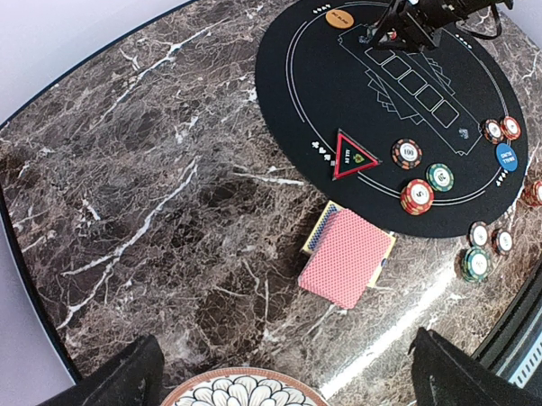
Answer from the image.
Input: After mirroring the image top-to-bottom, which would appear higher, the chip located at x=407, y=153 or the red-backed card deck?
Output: the red-backed card deck
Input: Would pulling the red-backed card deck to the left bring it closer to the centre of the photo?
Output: yes
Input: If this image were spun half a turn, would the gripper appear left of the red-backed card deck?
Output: no
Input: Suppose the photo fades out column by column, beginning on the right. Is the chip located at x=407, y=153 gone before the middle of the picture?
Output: yes
